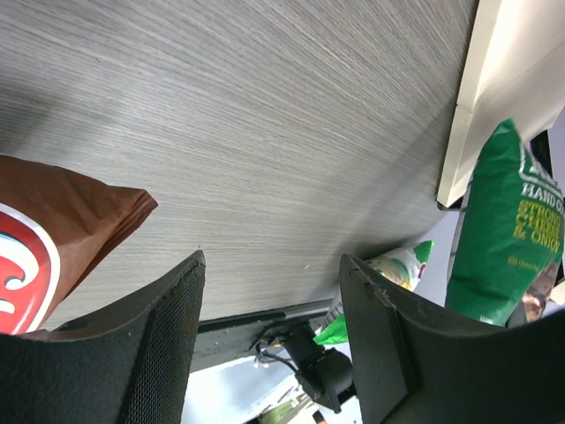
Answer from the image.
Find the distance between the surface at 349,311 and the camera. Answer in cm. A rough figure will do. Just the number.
13
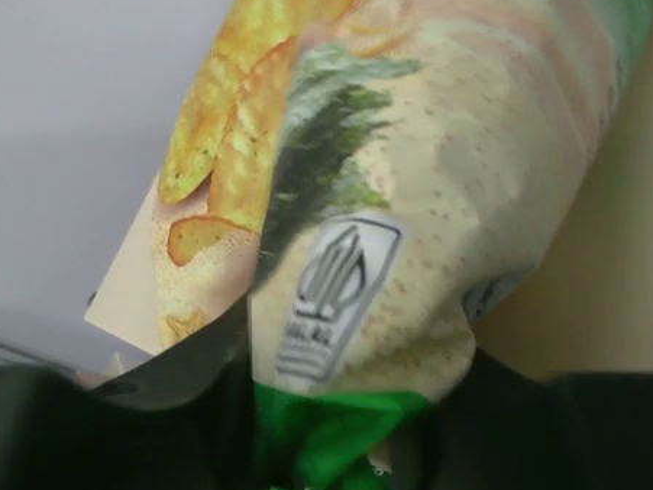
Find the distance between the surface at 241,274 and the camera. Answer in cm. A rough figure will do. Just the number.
15
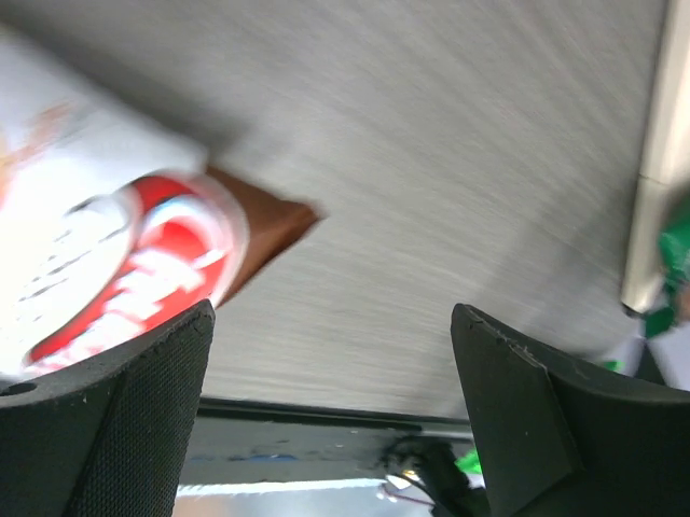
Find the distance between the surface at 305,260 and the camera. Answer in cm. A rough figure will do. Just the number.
32
